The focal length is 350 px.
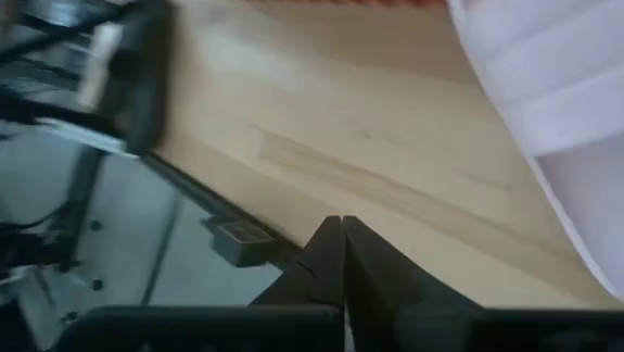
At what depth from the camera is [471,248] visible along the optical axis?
0.895ft

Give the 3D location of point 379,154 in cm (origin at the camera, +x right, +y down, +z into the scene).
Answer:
(6.2, -2.0, 32.8)

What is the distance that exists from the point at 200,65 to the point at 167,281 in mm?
1594

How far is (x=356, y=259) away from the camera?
0.081m

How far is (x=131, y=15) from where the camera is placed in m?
0.555

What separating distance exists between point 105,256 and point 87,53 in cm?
192.9

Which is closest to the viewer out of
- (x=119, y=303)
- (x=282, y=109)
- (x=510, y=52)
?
(x=510, y=52)

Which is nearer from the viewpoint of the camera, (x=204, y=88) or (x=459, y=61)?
(x=459, y=61)

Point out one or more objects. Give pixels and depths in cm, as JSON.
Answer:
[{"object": "pink slide", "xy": [574, 93], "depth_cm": 13.7}]

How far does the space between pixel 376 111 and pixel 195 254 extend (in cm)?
158.1

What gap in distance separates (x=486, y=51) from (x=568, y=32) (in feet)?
0.097

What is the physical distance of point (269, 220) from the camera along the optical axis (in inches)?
15.75

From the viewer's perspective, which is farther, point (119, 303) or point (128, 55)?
point (119, 303)

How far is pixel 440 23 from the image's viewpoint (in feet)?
1.007

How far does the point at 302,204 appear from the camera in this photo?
37.5cm

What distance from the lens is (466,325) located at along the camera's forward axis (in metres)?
0.036

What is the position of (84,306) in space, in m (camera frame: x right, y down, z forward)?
(-1.476, 0.847, 2.290)

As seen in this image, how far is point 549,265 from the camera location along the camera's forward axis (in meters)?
0.242
